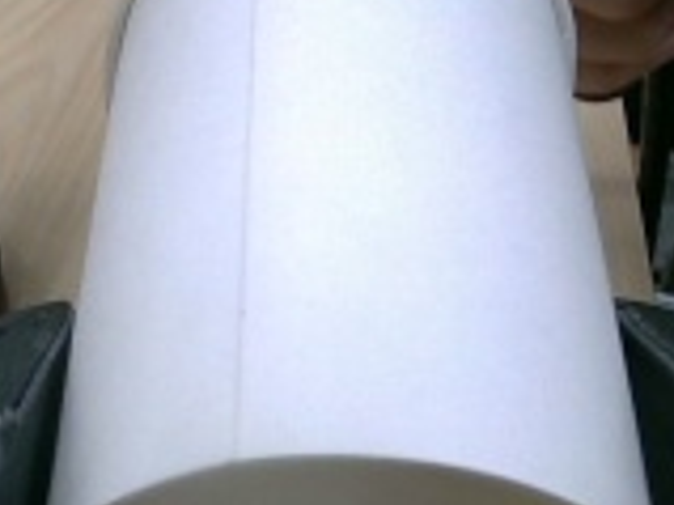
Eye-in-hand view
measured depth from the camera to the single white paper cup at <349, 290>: 2.6 in
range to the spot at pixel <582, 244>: 3.3 in
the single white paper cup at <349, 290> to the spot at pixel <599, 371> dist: 0.9 in
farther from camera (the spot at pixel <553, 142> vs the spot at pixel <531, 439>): the spot at pixel <553, 142>
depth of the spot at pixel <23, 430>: 2.8 in
